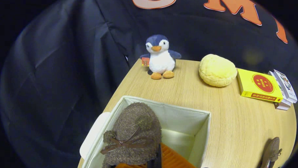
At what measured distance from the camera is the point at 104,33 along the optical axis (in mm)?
680

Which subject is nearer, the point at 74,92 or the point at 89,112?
the point at 74,92

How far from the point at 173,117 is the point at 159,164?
0.147 meters

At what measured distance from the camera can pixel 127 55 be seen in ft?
2.880

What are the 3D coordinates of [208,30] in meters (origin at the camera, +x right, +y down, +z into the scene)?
(0.316, -0.356, 0.466)

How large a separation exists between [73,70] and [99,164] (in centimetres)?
69.7

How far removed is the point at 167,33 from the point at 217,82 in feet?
1.516

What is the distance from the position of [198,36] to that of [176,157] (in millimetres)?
655

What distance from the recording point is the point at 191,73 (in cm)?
50.3

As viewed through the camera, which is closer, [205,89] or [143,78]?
[205,89]

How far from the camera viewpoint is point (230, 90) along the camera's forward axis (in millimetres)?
379

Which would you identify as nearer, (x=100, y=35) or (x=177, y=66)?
(x=177, y=66)

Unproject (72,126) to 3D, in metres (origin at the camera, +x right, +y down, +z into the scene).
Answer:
(-0.563, 0.310, 0.571)

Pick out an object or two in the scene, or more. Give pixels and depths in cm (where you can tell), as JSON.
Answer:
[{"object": "wooden table", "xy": [237, 126], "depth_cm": 25.7}, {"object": "penguin plush", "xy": [159, 57], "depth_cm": 46.3}, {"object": "brown fuzzy shoe", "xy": [132, 136]}, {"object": "open cream storage box", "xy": [186, 119], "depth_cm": 20.1}, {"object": "yellow round cushion", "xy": [217, 70], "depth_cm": 35.6}, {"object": "yellow book", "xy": [259, 86]}]

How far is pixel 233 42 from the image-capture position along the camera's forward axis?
427mm

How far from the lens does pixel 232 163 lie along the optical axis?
16.3cm

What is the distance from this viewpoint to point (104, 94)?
2.903 ft

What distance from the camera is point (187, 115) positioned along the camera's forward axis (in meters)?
0.185
